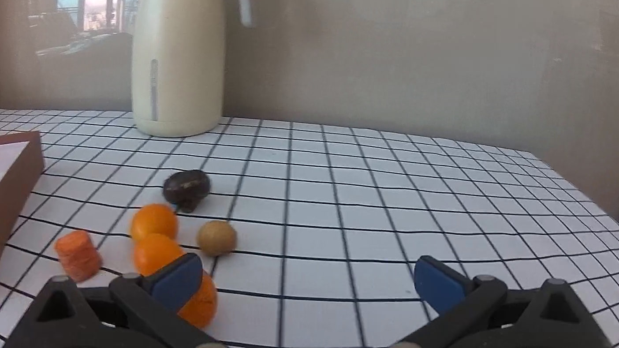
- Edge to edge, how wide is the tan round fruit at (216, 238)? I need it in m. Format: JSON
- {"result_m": 0.028}
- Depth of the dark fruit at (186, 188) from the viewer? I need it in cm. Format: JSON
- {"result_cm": 24.8}
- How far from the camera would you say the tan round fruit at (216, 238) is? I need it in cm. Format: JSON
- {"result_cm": 20.8}
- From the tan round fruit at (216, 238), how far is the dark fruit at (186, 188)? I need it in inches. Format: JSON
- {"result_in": 2.4}
